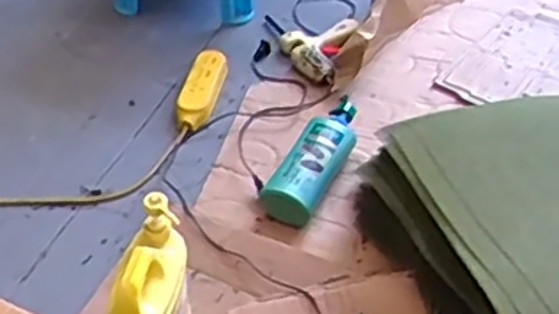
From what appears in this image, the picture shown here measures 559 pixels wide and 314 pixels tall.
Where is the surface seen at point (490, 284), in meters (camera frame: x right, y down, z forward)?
(0.251, 0.152, 1.010)

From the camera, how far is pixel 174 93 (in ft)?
4.915

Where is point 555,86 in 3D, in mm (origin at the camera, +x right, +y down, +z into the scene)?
(491, -126, 1508)

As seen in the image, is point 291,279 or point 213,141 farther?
point 213,141

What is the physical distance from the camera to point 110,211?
50.08 inches

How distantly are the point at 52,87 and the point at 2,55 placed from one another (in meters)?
0.120

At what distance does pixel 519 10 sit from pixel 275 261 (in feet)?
2.715

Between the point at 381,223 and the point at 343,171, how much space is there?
150 mm

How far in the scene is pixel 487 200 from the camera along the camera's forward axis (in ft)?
3.559

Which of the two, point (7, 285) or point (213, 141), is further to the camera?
point (213, 141)

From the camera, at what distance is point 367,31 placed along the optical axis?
151.5cm

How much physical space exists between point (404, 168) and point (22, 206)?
1.928 ft

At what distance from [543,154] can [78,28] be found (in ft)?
2.906

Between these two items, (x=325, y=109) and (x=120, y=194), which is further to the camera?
(x=325, y=109)

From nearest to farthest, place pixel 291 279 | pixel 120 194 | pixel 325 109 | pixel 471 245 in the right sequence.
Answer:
pixel 471 245 → pixel 291 279 → pixel 120 194 → pixel 325 109

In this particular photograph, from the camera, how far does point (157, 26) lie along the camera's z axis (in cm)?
163.3

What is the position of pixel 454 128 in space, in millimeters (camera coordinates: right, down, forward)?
(243, -40, 1175)

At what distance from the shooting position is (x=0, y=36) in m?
1.515

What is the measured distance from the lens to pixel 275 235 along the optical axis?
123.6 cm

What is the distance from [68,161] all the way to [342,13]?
2.068 ft

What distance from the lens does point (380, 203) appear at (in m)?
1.224

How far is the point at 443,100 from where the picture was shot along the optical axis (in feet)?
4.983

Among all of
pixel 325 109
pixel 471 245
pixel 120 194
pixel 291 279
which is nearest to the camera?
pixel 471 245
